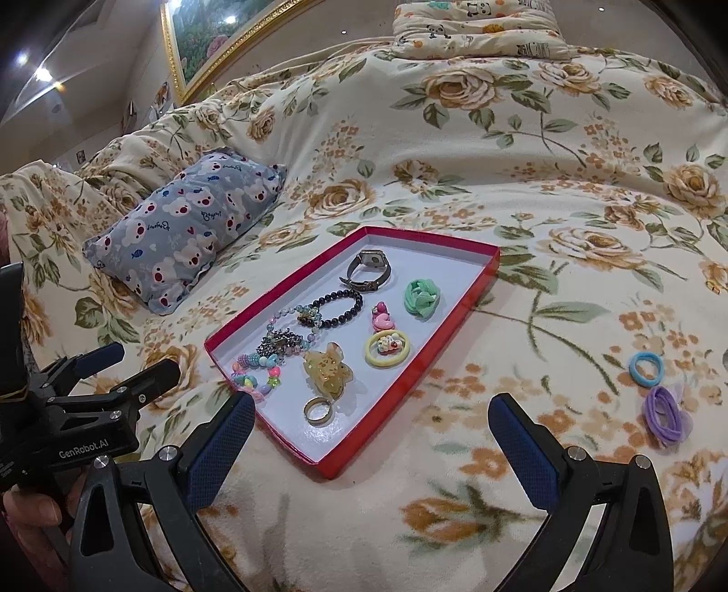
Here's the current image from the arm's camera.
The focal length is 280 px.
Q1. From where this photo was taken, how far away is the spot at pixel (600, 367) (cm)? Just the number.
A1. 16.3

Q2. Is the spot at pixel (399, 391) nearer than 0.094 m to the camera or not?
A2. nope

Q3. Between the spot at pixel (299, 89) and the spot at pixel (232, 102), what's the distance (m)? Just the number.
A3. 0.352

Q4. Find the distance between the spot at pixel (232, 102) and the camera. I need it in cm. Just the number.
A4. 72.7

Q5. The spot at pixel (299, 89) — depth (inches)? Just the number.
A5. 23.8

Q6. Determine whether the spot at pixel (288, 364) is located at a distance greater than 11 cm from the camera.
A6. yep

